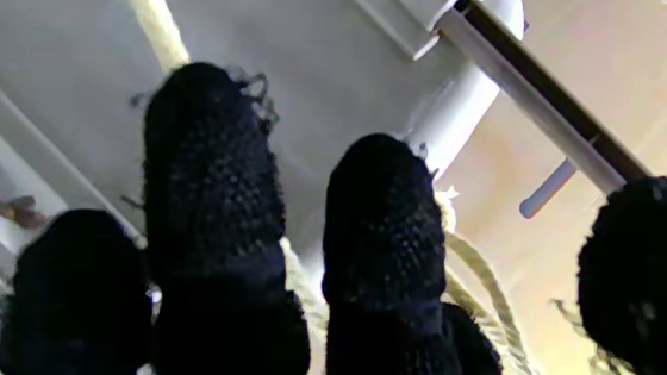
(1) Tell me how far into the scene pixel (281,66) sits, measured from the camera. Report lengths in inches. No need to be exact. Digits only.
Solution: 6
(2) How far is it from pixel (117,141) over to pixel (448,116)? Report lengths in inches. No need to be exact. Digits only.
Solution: 3
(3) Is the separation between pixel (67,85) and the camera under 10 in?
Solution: Yes
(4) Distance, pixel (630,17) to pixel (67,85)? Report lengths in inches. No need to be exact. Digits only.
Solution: 14
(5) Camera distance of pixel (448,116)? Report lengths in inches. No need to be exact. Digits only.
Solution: 6
